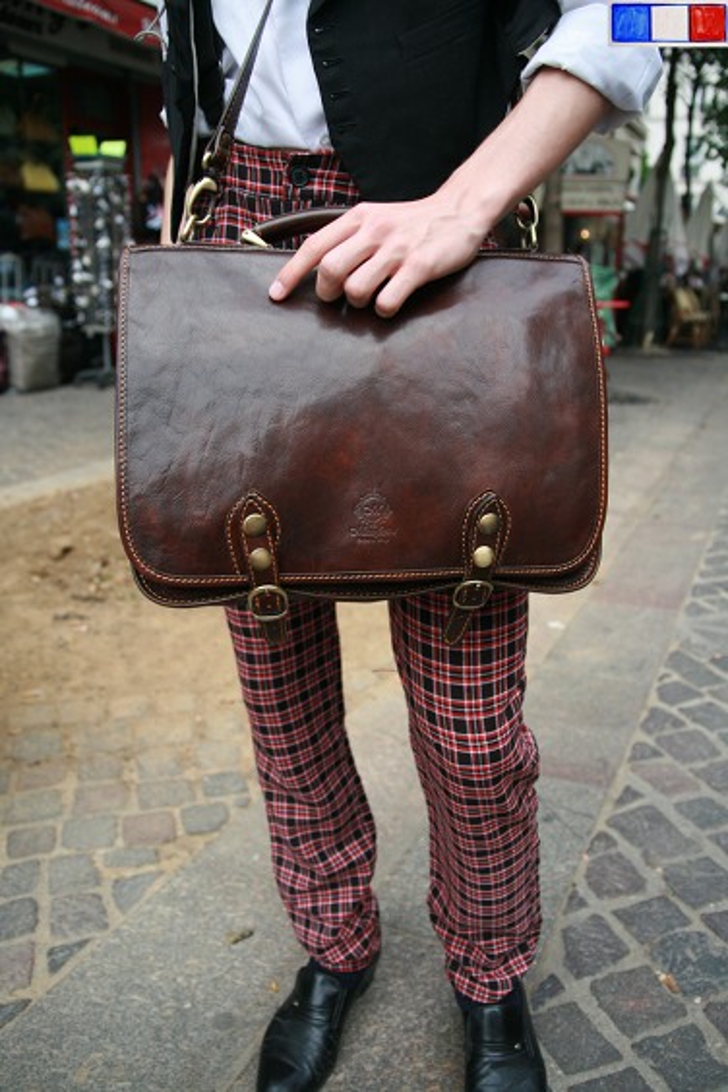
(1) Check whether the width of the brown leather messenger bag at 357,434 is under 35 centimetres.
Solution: No.
